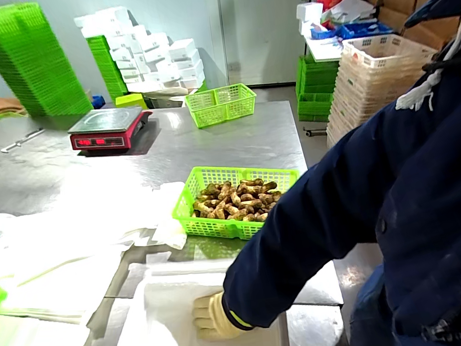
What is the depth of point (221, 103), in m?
1.226
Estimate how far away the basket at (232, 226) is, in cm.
72.9
